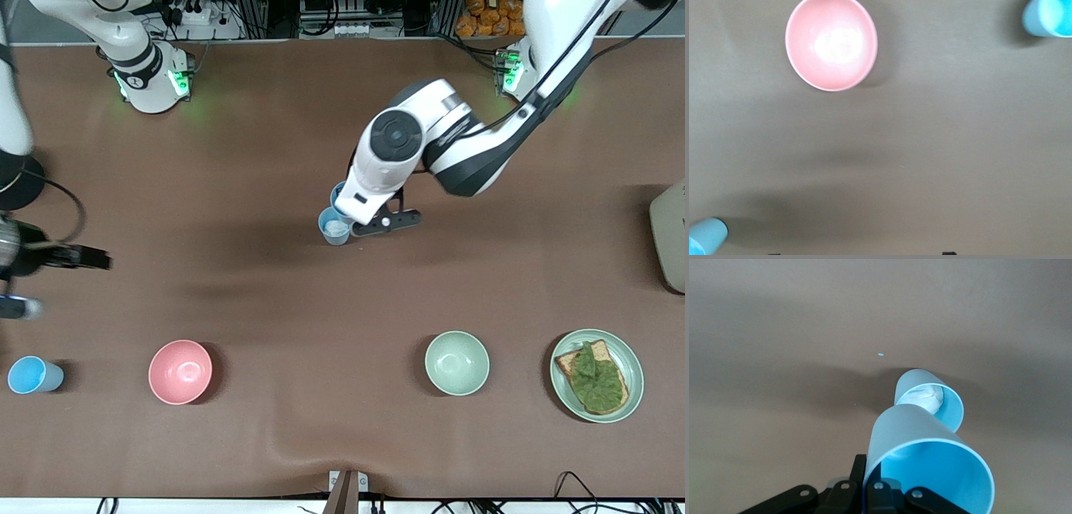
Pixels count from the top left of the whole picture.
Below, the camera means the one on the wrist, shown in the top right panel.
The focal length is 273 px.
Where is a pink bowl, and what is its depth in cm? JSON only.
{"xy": [831, 41], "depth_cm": 42.6}
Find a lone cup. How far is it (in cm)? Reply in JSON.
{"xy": [1062, 11], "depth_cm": 38.5}
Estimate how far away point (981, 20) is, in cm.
40.6
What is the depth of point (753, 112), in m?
0.493
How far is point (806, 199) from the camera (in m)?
0.539
